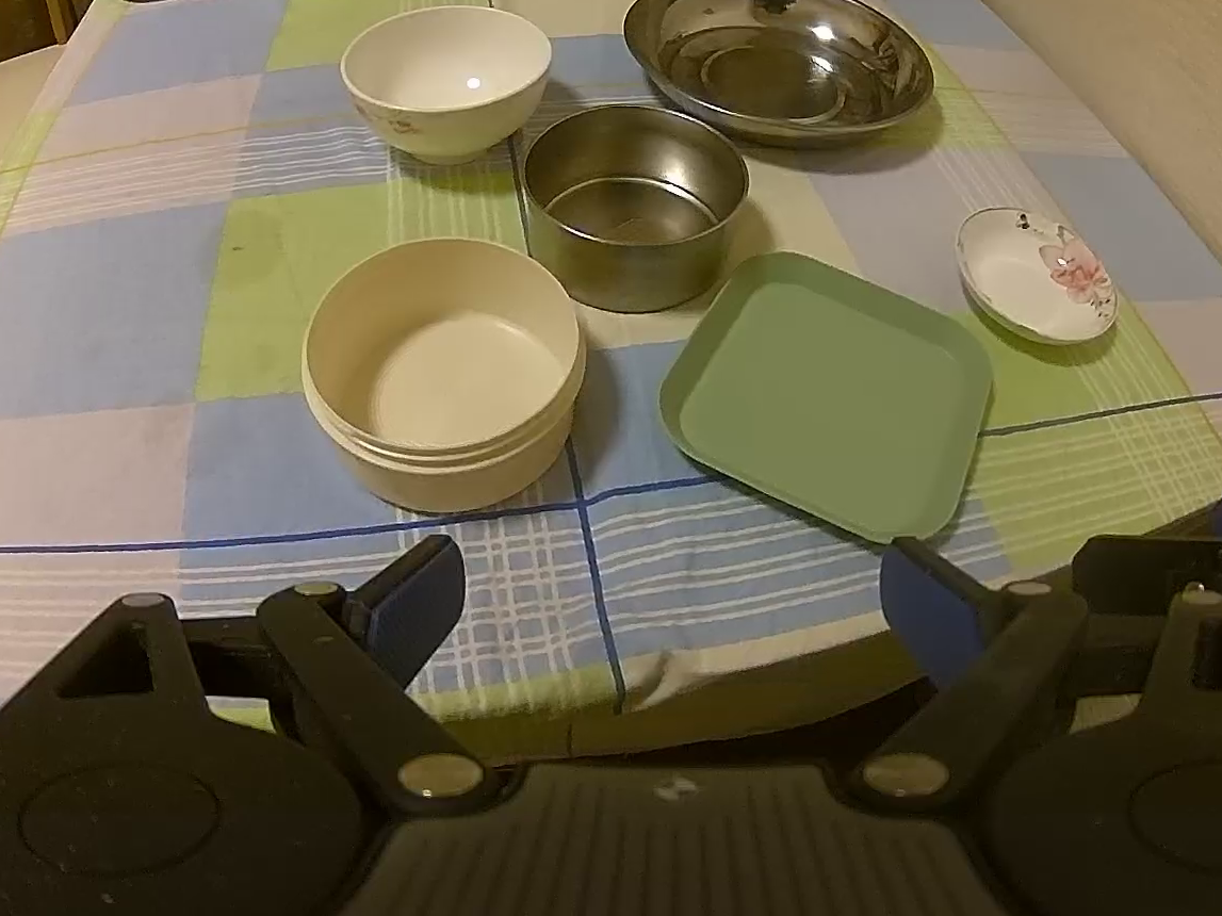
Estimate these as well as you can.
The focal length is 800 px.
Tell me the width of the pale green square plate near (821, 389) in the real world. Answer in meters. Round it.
My estimate is 0.14 meters.

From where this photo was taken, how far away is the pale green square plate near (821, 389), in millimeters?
About 369 millimeters.

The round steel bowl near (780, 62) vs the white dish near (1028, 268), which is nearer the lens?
The white dish is closest.

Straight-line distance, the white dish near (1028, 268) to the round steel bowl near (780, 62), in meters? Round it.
Approximately 0.24 meters.

